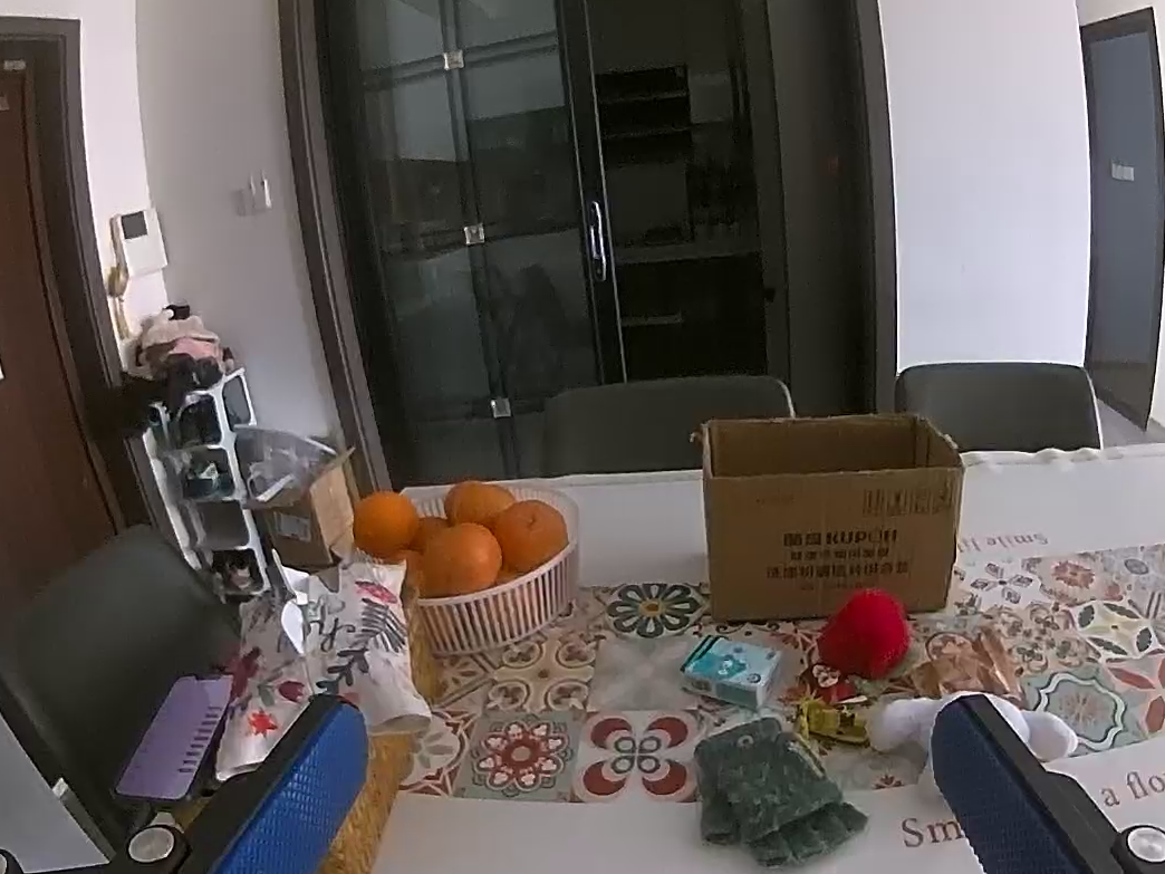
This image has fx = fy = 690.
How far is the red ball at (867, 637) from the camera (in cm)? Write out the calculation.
Actual span ≈ 7.8 cm
Edge pixels: (840, 675), (897, 598)
Span in pixels = √((897 − 840)² + (675 − 598)²) = 96 px
Distance from the camera = focal length × actual span / span in pixels = 690 × 7.8 / 96 = 56.1 cm
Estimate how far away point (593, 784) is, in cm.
47.8
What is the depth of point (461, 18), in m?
1.442
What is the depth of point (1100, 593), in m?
0.601
